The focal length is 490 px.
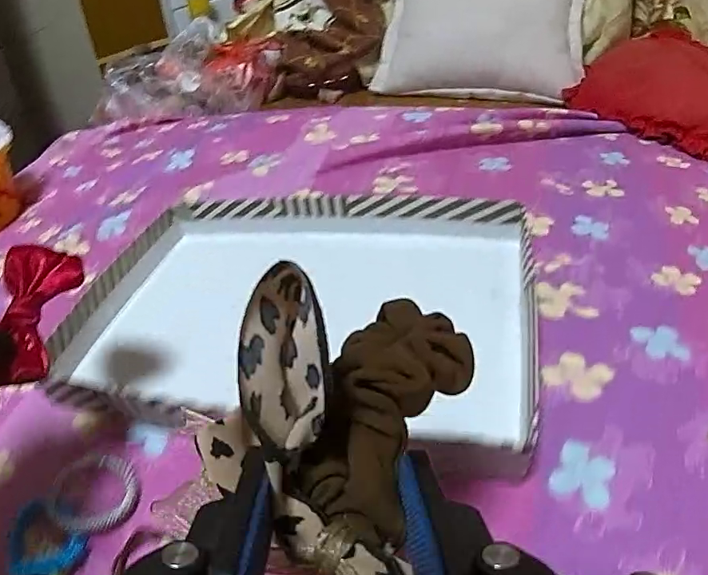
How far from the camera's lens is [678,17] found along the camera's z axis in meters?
0.70

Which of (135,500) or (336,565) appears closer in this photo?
(336,565)

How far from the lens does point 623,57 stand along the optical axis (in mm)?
668

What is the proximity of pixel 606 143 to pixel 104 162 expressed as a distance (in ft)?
2.56

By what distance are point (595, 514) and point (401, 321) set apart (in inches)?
5.97

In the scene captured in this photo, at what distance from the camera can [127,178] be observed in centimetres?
66.3

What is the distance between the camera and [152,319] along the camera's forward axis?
1.210 feet

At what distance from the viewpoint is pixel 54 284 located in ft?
0.78

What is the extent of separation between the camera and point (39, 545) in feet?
0.70

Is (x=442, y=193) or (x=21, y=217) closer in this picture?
(x=442, y=193)

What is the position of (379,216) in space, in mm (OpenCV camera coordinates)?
(22, -60, 407)

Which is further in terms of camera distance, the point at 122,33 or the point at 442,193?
the point at 122,33

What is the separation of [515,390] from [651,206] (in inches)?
11.38

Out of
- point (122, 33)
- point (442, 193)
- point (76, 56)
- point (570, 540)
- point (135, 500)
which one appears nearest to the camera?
point (570, 540)

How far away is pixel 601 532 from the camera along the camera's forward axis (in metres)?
0.19

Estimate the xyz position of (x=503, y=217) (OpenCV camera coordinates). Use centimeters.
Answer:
(12.0, -5.7, 37.7)

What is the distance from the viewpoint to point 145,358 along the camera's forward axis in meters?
0.33

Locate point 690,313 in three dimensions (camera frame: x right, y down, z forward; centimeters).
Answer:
(24.8, 1.2, 29.7)

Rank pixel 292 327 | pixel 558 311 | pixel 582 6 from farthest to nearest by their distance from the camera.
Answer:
pixel 582 6
pixel 558 311
pixel 292 327

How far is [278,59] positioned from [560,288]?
86.3 cm

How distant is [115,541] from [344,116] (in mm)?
622

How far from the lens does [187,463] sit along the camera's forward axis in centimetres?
25.6

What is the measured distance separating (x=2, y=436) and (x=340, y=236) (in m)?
0.32
